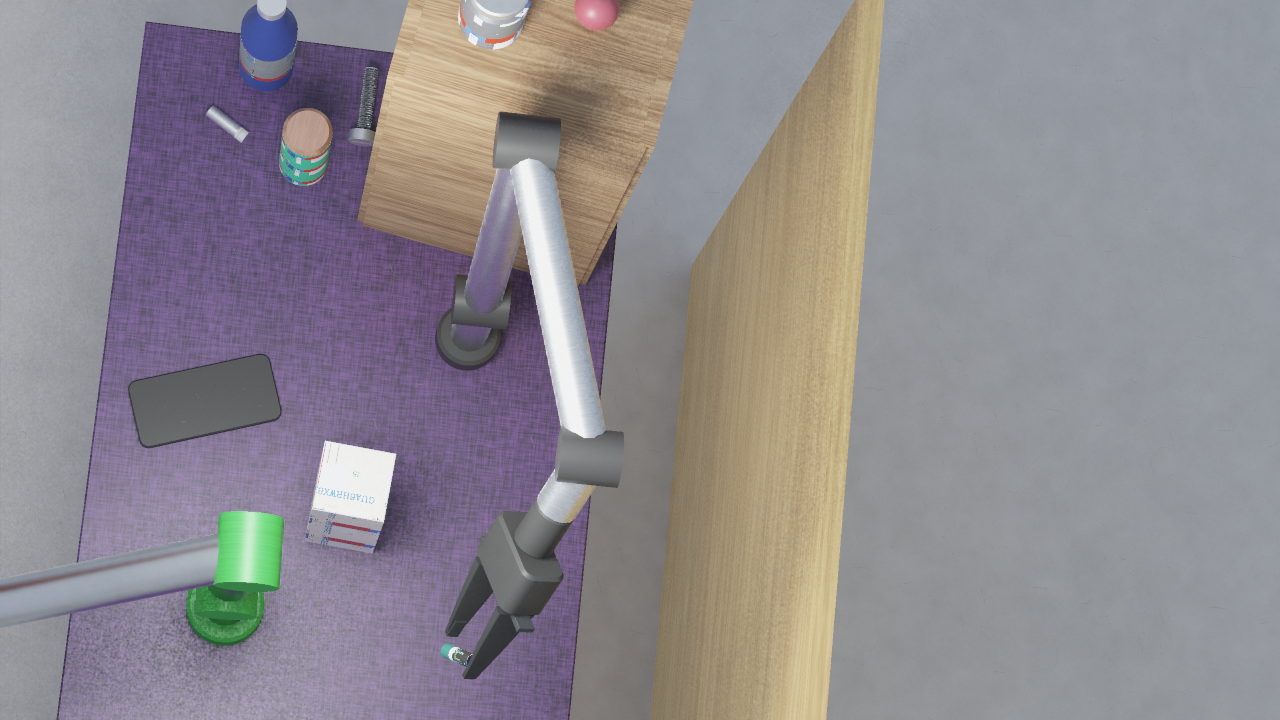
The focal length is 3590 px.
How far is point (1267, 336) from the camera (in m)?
4.911
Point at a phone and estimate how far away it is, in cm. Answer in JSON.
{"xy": [204, 400], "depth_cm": 385.4}
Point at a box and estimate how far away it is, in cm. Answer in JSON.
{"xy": [350, 497], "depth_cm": 364.7}
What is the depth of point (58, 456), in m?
4.666
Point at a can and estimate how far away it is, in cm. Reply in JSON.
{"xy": [305, 146], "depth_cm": 379.6}
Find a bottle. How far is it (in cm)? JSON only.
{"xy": [267, 45], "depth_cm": 379.2}
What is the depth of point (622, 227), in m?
4.826
